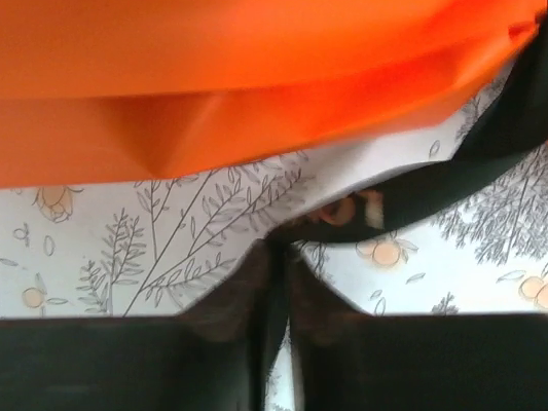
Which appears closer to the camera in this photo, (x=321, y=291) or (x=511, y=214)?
(x=321, y=291)

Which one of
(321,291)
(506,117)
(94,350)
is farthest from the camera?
(506,117)

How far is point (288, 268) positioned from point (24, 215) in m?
0.12

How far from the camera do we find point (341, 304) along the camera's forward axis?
89mm

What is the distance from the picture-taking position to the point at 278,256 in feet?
0.45

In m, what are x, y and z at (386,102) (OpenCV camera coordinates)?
(0.032, -0.030, 0.114)

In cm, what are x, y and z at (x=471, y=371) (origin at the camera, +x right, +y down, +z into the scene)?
(1.5, 1.3, 3.1)

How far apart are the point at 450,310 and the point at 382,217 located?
0.171 feet

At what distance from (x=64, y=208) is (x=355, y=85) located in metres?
0.13

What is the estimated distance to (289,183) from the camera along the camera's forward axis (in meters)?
0.15

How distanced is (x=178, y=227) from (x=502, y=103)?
123 millimetres

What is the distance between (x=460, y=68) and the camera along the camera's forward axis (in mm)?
108

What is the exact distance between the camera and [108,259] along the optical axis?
6.53 inches

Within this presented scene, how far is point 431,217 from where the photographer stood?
5.65 inches

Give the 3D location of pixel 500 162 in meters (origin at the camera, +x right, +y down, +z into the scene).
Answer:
(0.073, -0.014, 0.128)

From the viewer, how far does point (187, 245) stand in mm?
160

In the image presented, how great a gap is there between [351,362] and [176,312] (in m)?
0.14

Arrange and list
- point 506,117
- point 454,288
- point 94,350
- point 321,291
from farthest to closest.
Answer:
point 454,288
point 506,117
point 321,291
point 94,350

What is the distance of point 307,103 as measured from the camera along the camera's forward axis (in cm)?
12.0

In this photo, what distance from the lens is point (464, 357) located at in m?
0.03

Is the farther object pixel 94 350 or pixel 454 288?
pixel 454 288

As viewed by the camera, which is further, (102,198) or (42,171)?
(102,198)
